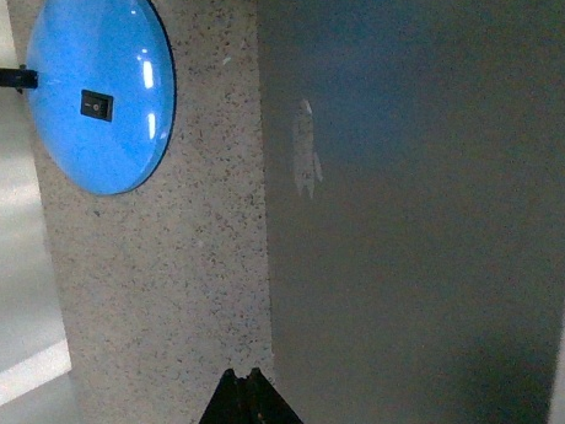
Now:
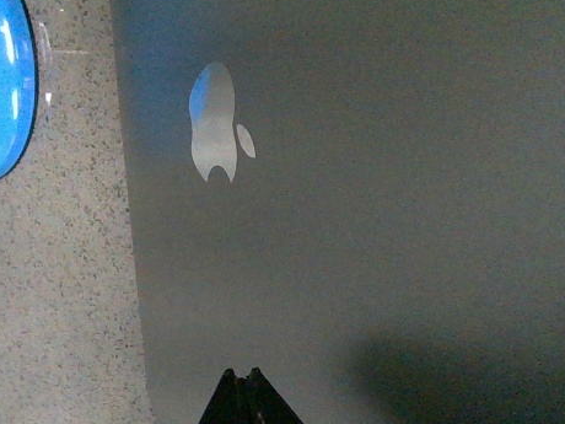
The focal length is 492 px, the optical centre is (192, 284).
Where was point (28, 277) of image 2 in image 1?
[153, 279]
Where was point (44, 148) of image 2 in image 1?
[178, 162]
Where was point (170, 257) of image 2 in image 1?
[305, 258]
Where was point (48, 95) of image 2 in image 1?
[185, 115]
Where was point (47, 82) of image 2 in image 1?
[185, 105]
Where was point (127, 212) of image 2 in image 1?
[259, 218]
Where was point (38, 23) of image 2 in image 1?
[179, 53]
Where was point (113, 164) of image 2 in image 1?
[248, 175]
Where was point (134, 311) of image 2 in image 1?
[261, 309]
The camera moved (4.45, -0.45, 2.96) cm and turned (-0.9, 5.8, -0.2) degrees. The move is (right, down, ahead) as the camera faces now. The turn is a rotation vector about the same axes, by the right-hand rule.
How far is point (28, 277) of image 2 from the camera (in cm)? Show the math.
Match in image 1: (153, 279)
Lens distortion: small
With the camera's turn undone = (153, 279) rotated by (0.9, -5.8, 0.2) degrees = (102, 271)
Shift in x = 102 − 28 = 74 px
Pixels from centre = 102 − 192 = -90 px
Depth = (focal length × move right − pixels from centre × move ahead) / shift = (492 × 4.45 − (-90) × 2.96) / 74 = (2189.4 − (-266.4)) / 74 = 2455.8 / 74 = 33.2 cm
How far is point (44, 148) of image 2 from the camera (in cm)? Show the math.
Match in image 1: (178, 162)
Lens distortion: small
With the camera's turn undone = (178, 162) rotated by (0.9, -5.8, 0.2) degrees = (128, 153)
Shift in x = 128 − 44 = 84 px
Pixels from centre = 128 − 192 = -64 px
Depth = (focal length × move right − pixels from centre × move ahead) / shift = (492 × 4.45 − (-64) × 2.96) / 84 = (2189.4 − (-189.44)) / 84 = 2378.84 / 84 = 28.3 cm
